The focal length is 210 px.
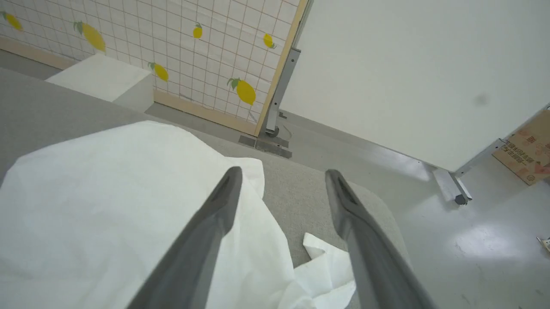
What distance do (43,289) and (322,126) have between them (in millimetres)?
1118

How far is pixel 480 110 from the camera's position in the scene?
3.045 ft

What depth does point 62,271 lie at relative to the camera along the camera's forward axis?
0.622 feet

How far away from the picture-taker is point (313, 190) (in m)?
0.382

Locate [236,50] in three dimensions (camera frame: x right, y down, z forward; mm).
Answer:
(-129, -353, 725)

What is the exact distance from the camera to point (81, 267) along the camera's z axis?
19.7 centimetres

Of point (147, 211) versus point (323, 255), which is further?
point (323, 255)

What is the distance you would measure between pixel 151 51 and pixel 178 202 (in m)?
0.731

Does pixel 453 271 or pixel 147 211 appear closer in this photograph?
pixel 147 211

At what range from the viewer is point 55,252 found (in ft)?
0.644

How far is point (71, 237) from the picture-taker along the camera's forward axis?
0.210m

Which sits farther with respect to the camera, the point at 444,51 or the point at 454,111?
the point at 454,111

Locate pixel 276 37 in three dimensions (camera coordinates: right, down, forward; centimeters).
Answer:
(0.5, -37.5, 68.2)

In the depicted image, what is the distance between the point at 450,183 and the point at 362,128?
69.5 centimetres

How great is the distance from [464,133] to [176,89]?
135.3 centimetres

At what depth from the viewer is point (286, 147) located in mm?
1005

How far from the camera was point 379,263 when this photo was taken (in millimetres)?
61
